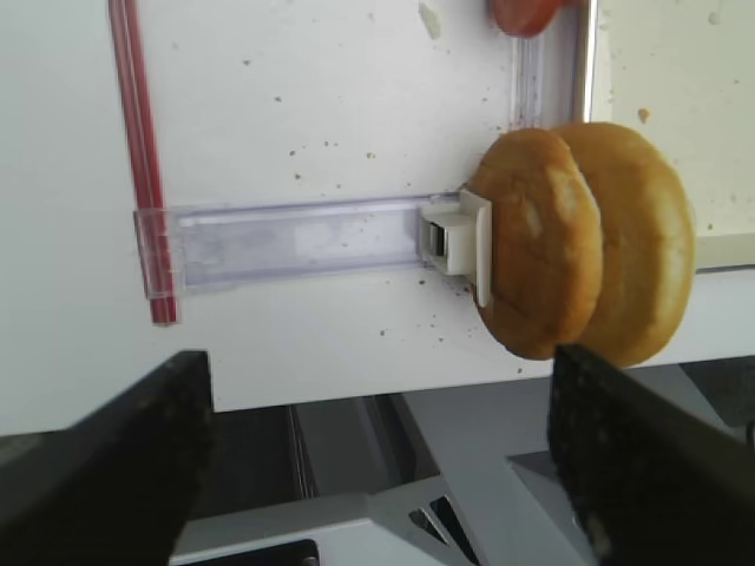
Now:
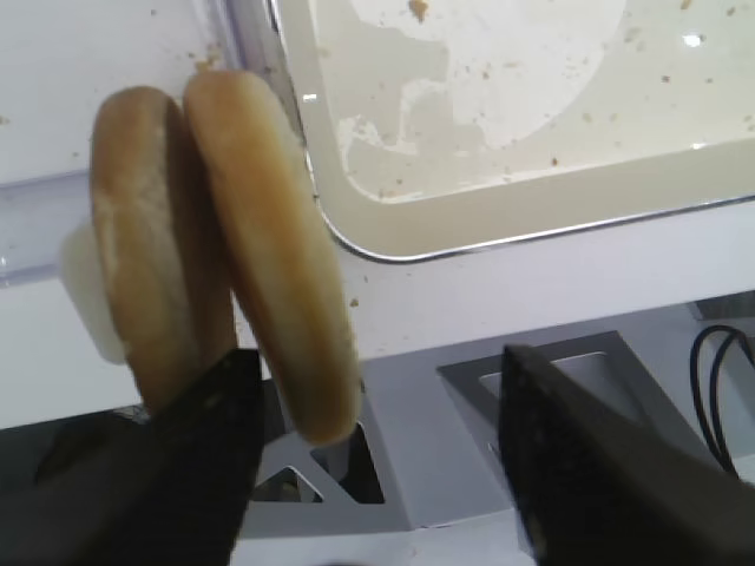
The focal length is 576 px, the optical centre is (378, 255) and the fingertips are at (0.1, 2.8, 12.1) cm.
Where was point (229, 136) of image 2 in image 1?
[633, 144]
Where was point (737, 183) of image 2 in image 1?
out of view
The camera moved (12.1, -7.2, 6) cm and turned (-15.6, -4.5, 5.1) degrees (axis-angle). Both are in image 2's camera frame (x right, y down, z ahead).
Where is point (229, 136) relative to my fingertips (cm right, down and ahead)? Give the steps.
Match in image 1: (633, 144)
Lens distortion: small
With the camera's turn undone = (633, 144) rotated by (15.6, 4.5, -5.1) degrees = (700, -70)
Parallax in x = 700 − 229 = 471 px
Pixels from centre = 700 − 378 = 322 px
Depth = (focal length × move right − pixels from centre × move ahead) / parallax = (576 × 12.1 − 322 × 6) / 471 = (6969.6 − 1932) / 471 = 5037.6 / 471 = 10.7 cm
Right of the camera = (x − centre x) × depth / focal length = (229 − 378) × 10.7 / 576 = -2.8 cm
Down from the camera = (y − centre y) × depth / focal length = (136 − 255) × 10.7 / 576 = -2.2 cm
From the fingertips = (right, down, depth) − fingertips = (-2.8, -2.2, 10.7) − (0.1, 2.8, 12.1) = (-2.9, -5.0, -1.4) cm
If I closed now, would that point be between the fingertips? no
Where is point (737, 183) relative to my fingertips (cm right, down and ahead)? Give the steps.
Match in image 1: out of view, so can't triangulate
Depth by eye ≈ 19.2 cm
Right of the camera ≈ 11.8 cm
Down from the camera ≈ -2.4 cm
From the fingertips = (right, down, depth) − fingertips = (11.8, -2.4, 19.2) − (0.1, 2.8, 12.1) = (11.7, -5.2, 7.1) cm
If I closed now, would that point be between the fingertips? no
